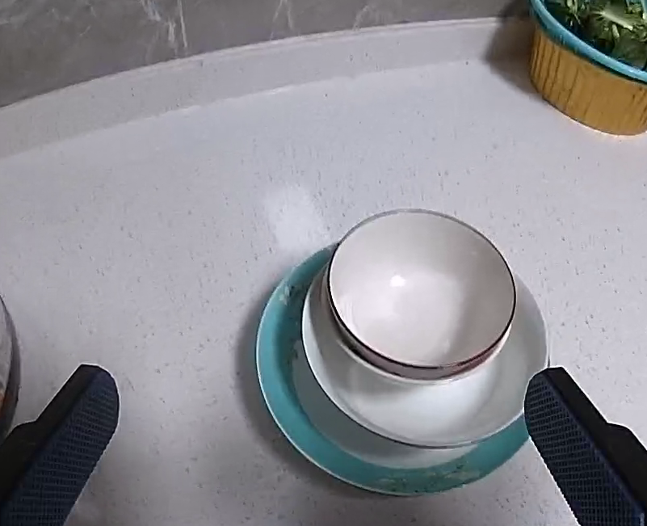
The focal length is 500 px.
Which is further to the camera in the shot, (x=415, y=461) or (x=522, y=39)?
(x=522, y=39)

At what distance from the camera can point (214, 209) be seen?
1.508 ft

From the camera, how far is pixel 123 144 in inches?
20.61

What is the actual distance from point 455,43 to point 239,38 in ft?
0.97

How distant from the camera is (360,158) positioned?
0.51 metres

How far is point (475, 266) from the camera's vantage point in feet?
0.96

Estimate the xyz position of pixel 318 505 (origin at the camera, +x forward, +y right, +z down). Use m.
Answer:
(0.293, -0.003, 0.154)

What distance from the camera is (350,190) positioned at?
0.48 m

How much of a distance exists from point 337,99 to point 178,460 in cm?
44.1

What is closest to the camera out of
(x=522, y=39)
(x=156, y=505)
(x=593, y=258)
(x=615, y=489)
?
(x=615, y=489)

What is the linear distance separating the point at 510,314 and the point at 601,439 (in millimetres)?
192

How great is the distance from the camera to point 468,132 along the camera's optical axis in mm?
545

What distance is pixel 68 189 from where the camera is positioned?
0.48 m

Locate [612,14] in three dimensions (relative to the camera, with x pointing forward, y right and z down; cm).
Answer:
(49.1, 36.1, -30.1)

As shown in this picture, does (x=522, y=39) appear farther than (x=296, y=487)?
Yes

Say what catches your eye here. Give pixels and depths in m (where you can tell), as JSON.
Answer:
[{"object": "white speckled table", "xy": [191, 230], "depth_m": 0.442}, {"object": "wider plain white bowl", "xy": [425, 392]}]

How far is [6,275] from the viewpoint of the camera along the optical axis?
405 mm

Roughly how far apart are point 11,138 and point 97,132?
4.34 inches
